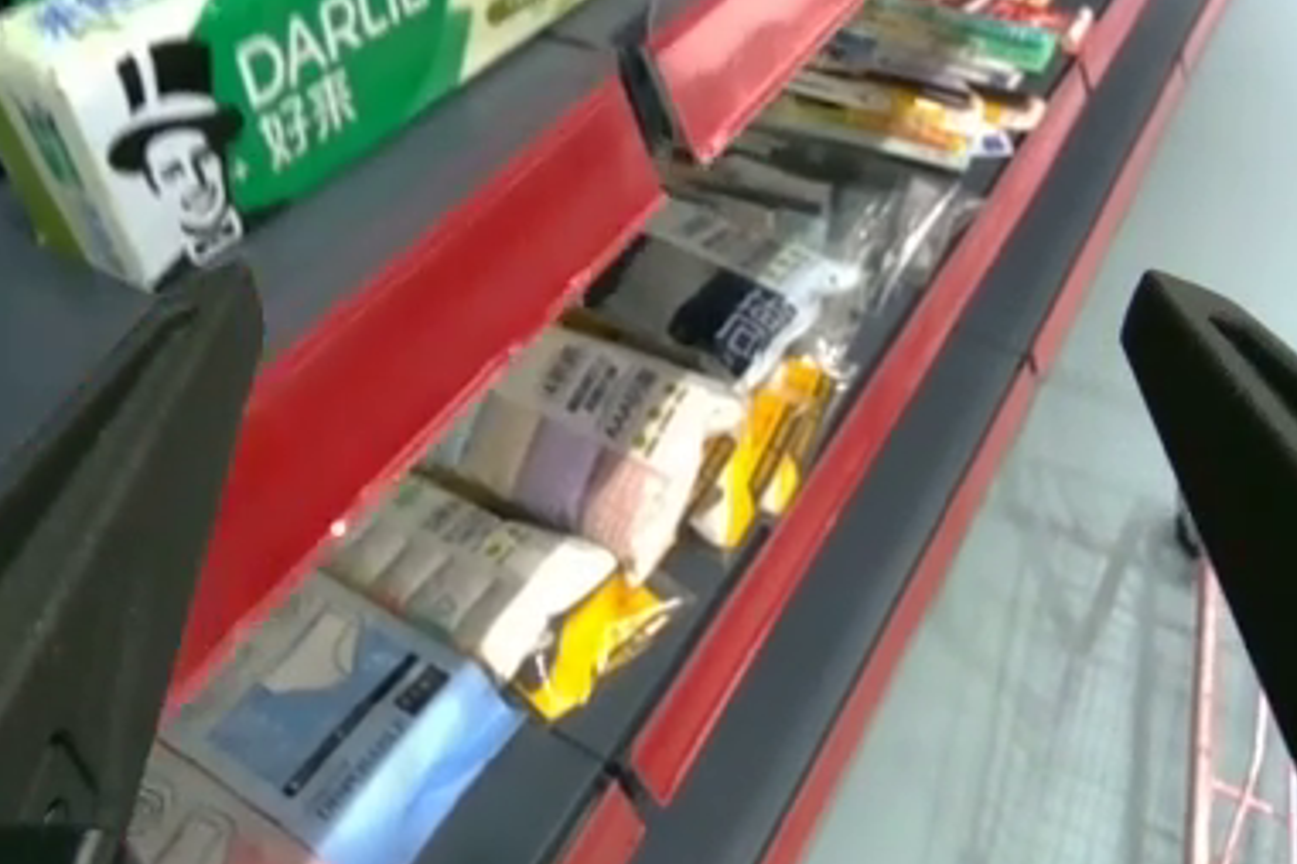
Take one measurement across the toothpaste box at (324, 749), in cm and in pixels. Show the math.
Actual size: about 11.5 cm
Endpoints: (273, 817), (416, 629)
Size in pixels = sqrt((416 - 273)^2 + (817 - 629)^2) = 236 px
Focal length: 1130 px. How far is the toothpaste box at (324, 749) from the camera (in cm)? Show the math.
Depth = focal length * actual size / size in pixels = 1130 * 11.5 / 236 = 55.1 cm
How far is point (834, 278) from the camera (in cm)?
74.5
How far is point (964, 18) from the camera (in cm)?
112.5
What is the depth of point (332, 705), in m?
0.580
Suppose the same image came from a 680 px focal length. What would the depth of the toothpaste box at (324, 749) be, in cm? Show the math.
Depth = focal length * actual size / size in pixels = 680 * 11.5 / 236 = 33.1 cm
